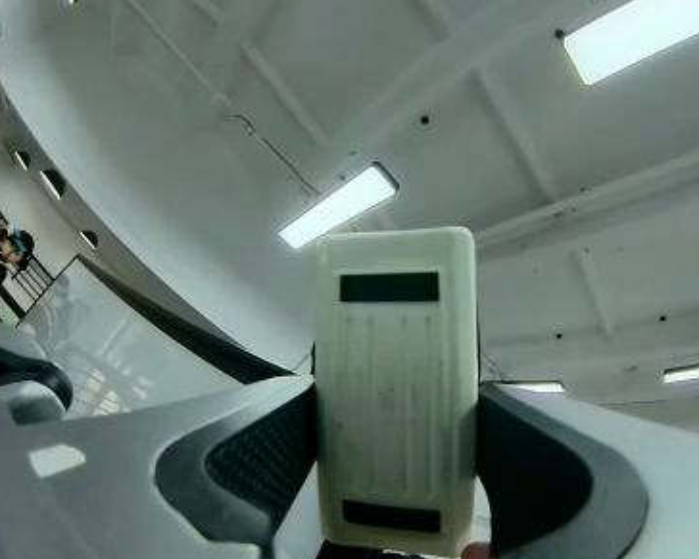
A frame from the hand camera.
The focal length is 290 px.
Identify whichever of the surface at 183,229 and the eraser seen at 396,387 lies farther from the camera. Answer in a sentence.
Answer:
Of the two, the surface at 183,229 and the eraser seen at 396,387, the farther is the surface at 183,229.
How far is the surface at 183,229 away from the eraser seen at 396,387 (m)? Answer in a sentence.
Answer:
The vector from the surface at 183,229 to the eraser seen at 396,387 has a length of 3.605m.
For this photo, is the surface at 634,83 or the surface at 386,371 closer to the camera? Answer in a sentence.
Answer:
Of the surface at 634,83 and the surface at 386,371, the one in front from the camera's view is the surface at 386,371.
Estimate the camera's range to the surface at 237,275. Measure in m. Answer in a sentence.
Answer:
The surface at 237,275 sits 3.471m from the camera.
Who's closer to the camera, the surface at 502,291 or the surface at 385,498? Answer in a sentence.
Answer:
Checking the surface at 502,291 against the surface at 385,498, the one with less depth is the surface at 385,498.
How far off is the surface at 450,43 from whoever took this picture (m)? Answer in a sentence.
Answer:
The surface at 450,43 sits 1.364m from the camera.
